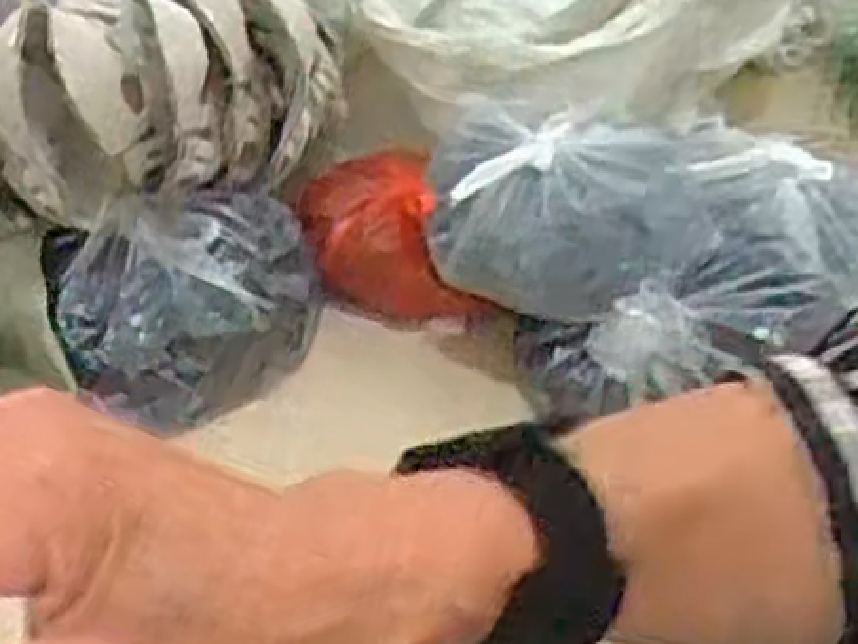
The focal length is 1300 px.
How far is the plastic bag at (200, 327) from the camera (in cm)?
107.0
